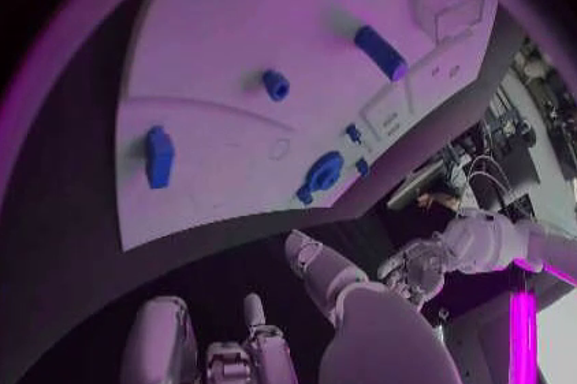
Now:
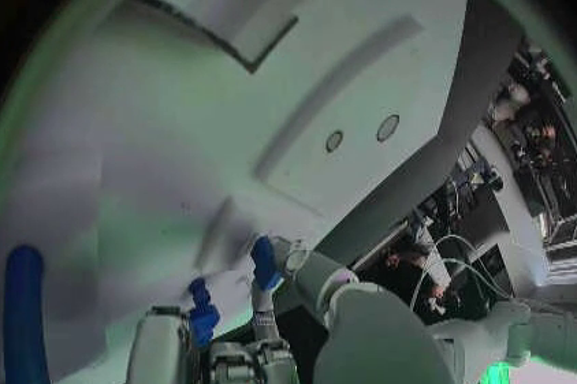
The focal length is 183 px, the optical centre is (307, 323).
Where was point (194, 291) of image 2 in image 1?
[352, 130]
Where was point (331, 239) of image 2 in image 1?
[403, 141]
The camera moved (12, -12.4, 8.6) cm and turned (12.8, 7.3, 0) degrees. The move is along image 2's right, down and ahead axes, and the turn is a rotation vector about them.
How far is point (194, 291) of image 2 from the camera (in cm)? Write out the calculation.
Match in image 1: (352, 130)
Lens distortion: too large to triangulate
Depth ≈ 12.9 cm
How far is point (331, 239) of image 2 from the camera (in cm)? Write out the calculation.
Match in image 1: (403, 141)
Lens distortion: too large to triangulate
Depth ≈ 27.1 cm
